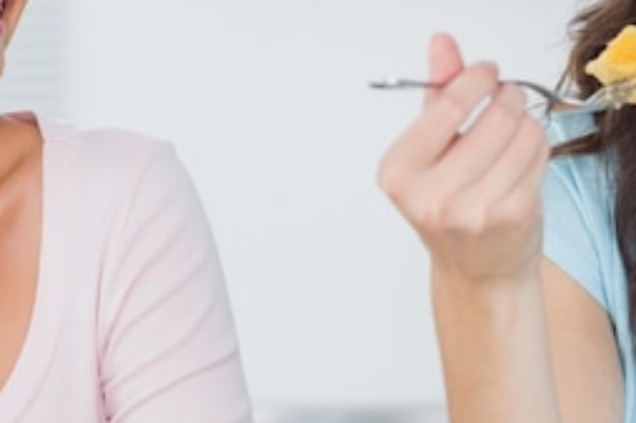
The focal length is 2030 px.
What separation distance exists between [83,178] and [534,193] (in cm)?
56

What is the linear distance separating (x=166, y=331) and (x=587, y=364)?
36cm

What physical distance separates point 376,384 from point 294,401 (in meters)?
0.16

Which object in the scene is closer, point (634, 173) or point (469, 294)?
point (469, 294)

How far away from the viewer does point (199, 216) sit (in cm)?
185

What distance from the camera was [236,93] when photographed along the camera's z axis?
390cm

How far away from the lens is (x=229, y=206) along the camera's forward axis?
390 cm

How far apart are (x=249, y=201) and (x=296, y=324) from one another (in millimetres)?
253

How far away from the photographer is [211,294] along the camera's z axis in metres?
1.79

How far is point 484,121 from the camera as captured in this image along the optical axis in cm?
138

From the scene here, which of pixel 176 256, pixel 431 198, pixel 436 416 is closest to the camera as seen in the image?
pixel 431 198

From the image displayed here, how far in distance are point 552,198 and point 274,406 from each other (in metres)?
2.07

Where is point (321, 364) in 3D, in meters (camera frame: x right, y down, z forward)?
(0.01, 0.29, 3.91)

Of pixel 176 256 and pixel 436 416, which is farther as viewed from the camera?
pixel 436 416

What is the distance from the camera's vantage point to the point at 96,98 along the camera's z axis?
3.90 meters

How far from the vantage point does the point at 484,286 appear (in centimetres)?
148

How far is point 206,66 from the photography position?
3.89 m

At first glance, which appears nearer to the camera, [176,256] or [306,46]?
[176,256]

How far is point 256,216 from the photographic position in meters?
3.91

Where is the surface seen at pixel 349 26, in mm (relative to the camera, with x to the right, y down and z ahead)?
(60, -357, 3910)

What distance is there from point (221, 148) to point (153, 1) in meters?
0.31

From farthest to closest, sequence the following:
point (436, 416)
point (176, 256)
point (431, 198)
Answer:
point (436, 416), point (176, 256), point (431, 198)

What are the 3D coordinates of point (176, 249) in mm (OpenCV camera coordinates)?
(-125, 33, 1793)
